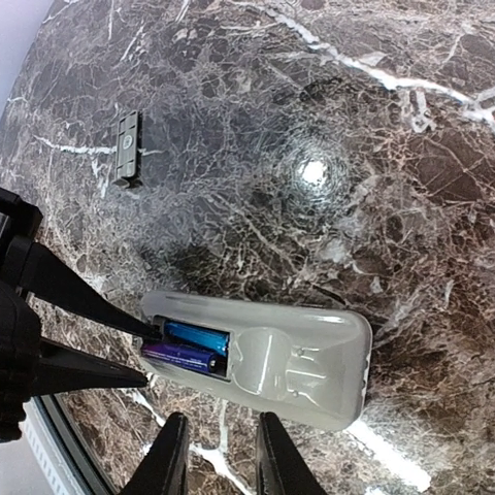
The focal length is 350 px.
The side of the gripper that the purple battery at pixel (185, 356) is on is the left.
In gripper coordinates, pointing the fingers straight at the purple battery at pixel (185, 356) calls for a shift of 19 mm left and 31 mm down.
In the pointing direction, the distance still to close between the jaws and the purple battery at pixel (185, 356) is 64 mm.
